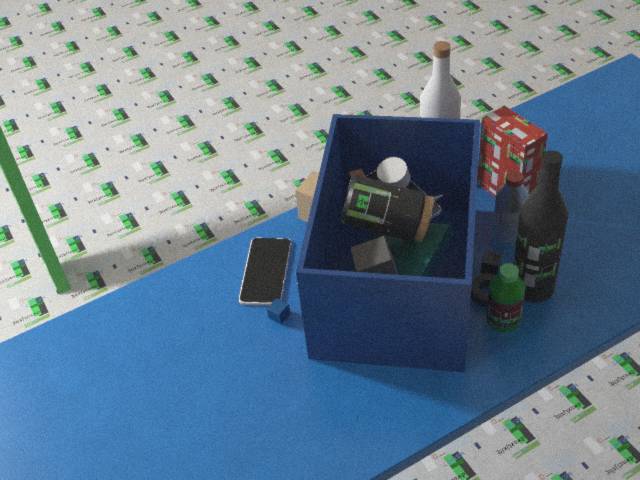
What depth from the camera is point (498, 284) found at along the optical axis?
1409 millimetres

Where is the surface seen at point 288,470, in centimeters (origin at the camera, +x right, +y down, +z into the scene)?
(-4.8, 35.0, 132.2)

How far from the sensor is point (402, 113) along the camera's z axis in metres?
3.26

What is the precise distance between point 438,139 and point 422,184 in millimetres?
114

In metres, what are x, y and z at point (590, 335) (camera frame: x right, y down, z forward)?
(0.451, 0.159, 1.452)

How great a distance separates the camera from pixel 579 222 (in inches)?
64.24

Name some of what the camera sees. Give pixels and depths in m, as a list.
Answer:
- bottle (508,209): 1.531 m
- block (374,257): 1.390 m

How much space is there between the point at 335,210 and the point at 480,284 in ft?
0.97

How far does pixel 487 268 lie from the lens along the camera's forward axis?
5.075 ft

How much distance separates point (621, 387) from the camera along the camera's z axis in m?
2.37

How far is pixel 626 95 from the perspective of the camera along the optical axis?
188.0cm

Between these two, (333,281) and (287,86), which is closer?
(333,281)

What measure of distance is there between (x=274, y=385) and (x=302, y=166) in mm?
1742

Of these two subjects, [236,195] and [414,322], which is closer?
[414,322]

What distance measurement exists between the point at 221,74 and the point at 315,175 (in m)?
1.98

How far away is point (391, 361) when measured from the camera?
4.690ft

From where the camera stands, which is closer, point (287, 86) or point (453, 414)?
point (453, 414)

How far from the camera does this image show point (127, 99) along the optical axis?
3.46 meters
